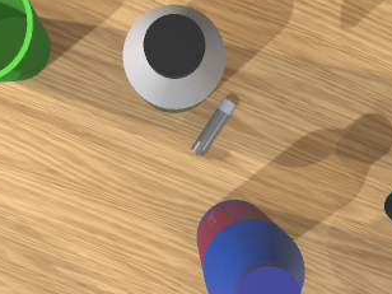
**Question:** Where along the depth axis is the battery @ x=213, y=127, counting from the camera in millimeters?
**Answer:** Looks like 444 mm.

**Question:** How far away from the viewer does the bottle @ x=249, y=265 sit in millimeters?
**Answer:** Maybe 299 mm.

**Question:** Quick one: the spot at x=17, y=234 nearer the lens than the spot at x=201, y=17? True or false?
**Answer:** false

